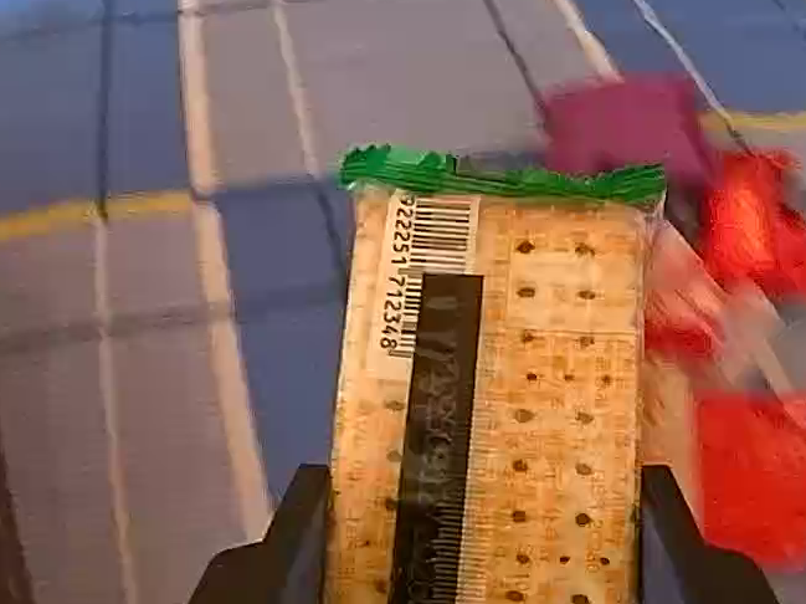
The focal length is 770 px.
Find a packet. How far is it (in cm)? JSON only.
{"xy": [482, 516], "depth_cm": 10.9}
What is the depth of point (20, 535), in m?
0.177
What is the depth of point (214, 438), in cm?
20.8
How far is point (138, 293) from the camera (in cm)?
22.9
